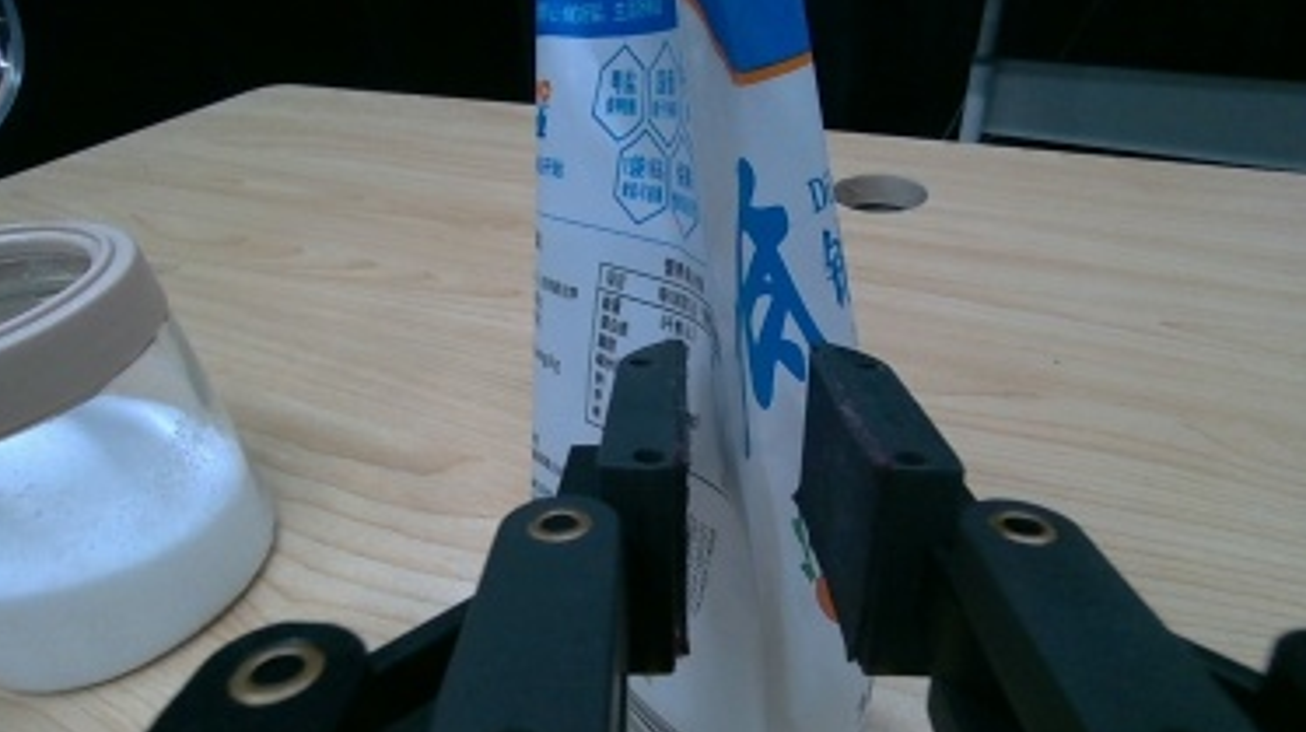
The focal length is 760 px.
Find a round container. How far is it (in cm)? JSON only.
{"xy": [106, 502], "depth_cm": 17.1}
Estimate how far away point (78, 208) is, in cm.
45.2
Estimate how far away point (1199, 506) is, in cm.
21.3
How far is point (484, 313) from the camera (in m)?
0.323
